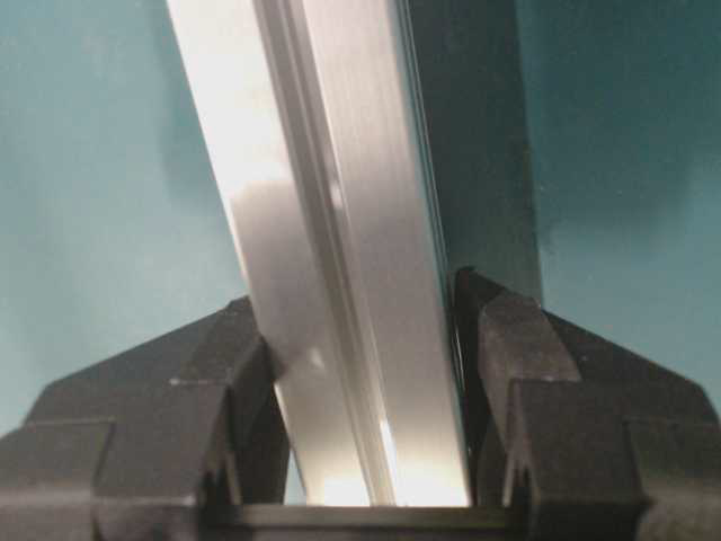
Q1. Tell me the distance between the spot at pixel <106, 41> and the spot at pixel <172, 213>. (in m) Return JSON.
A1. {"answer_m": 0.041}

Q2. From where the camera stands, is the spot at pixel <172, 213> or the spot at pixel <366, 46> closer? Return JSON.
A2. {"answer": "spot at pixel <366, 46>"}

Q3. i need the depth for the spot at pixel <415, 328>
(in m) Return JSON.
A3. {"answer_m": 0.113}

